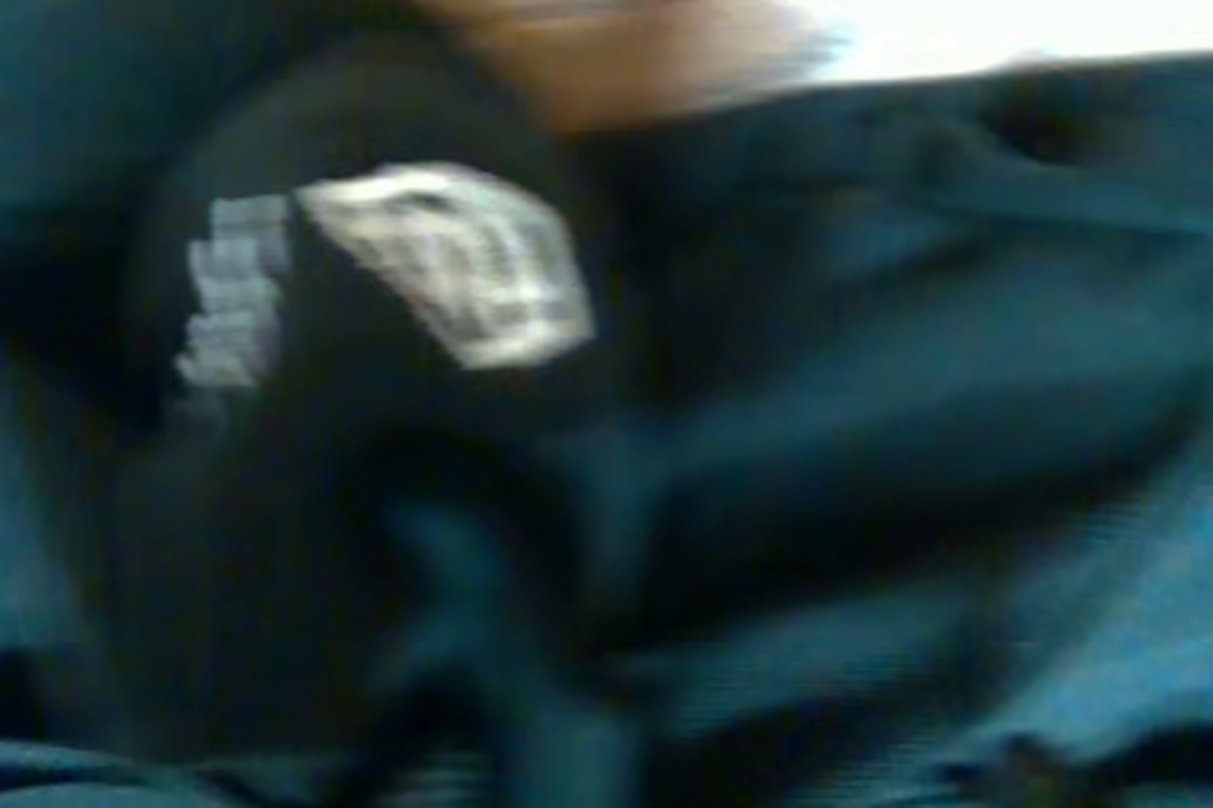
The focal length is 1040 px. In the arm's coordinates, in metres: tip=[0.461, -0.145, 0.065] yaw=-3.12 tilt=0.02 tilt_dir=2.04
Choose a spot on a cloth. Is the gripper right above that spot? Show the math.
Cloth: pixel (1189, 413)
Going straight down, the gripper lands at: (726, 439)
Offset right in the picture ≈ 0.067 m
Offset up in the picture ≈ 0.004 m
Picture right, in the arm's axes = (cos(yaw), sin(yaw)) = (cos(-3.12), sin(-3.12)) = (-1.000, -0.022)
Picture up, in the arm's axes = (-sin(yaw), cos(yaw)) = (0.022, -1.000)
Move = offset right × picture right + offset up × picture up = 0.067 × (-1.000, -0.022) + 0.004 × (0.022, -1.000) = (-0.067, -0.005) m
New position = tip + move = (0.461, -0.145) + (-0.067, -0.005) = (0.394, -0.150) m
Length of the move = √((-0.067)² + (-0.005)²) = 0.067 m
Lined up (within 0.02 m)? 0.067 ≥ 0.02, so no
